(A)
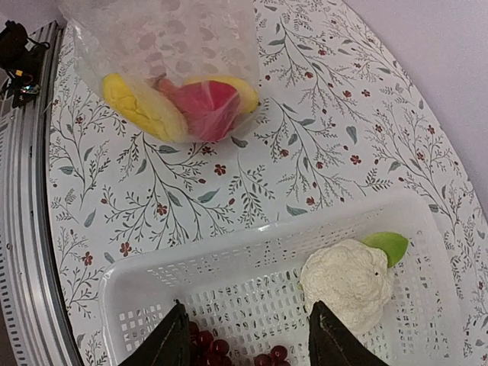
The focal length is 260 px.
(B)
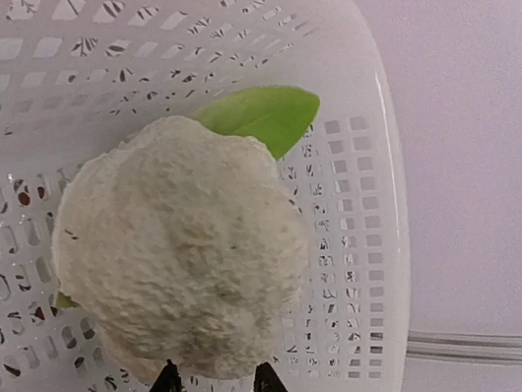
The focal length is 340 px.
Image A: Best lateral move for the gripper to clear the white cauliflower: left.
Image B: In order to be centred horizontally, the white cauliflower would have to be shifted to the right.
